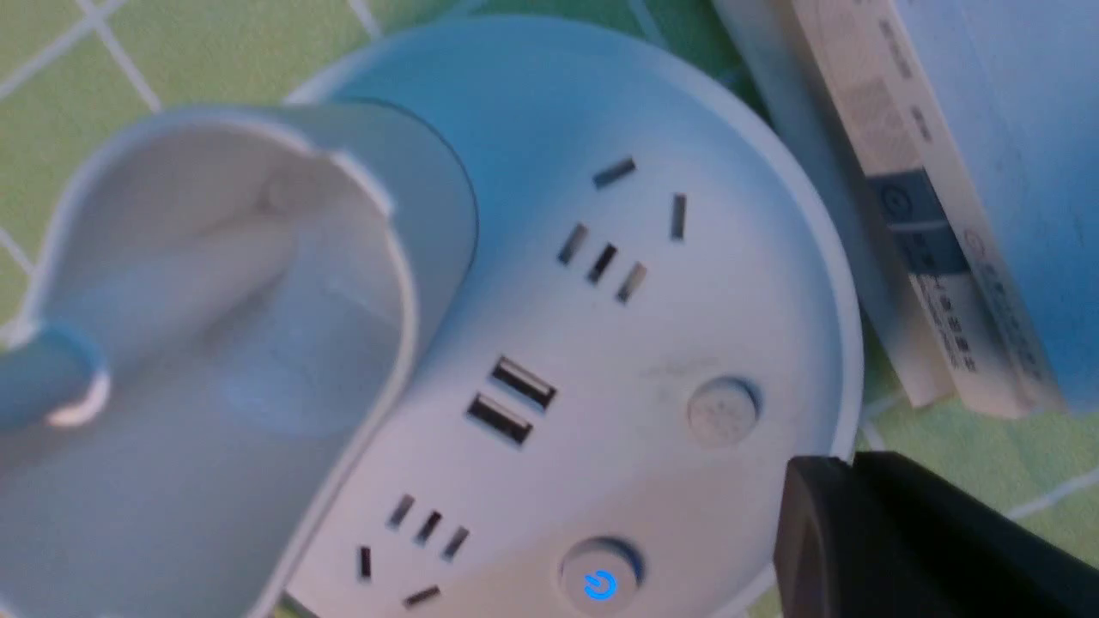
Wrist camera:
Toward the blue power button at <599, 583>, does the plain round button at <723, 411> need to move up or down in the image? down
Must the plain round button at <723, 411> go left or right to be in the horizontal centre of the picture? left
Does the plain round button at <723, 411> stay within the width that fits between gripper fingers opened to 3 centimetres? Yes.
